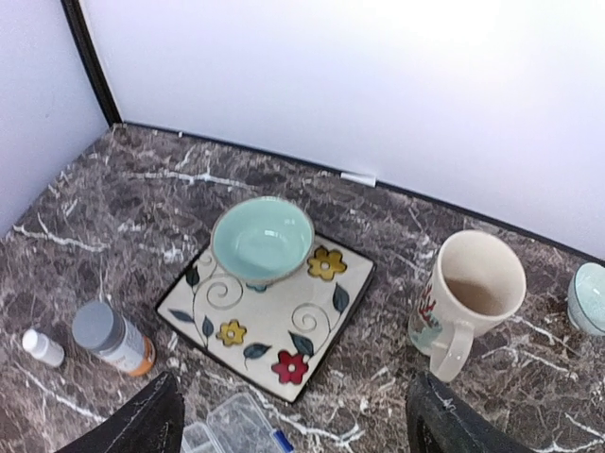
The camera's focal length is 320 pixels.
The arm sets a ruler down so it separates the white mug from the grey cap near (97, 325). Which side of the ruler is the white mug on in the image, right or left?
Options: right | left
right
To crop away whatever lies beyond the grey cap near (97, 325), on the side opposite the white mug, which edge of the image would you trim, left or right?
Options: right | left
left
